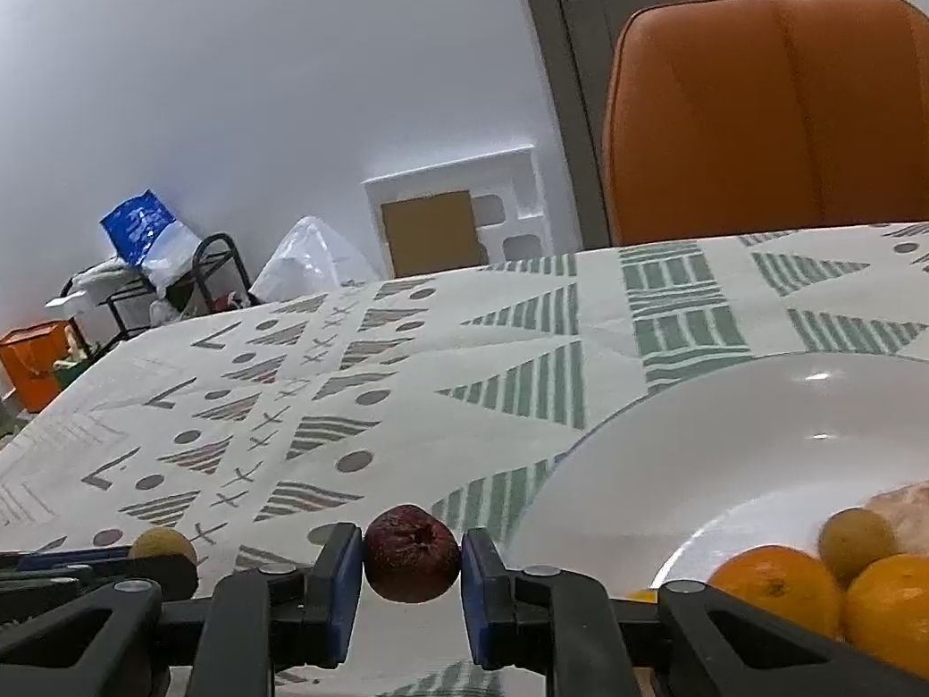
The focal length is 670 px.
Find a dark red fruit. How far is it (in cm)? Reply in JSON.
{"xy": [408, 550], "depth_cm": 12.5}
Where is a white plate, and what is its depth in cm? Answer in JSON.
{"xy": [741, 458], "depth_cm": 21.8}
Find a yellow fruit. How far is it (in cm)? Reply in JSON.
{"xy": [776, 579], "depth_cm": 15.0}
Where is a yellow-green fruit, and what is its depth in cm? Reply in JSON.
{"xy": [855, 539], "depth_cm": 16.4}
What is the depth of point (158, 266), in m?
1.78
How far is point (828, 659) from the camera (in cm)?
6.2
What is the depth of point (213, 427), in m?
0.39
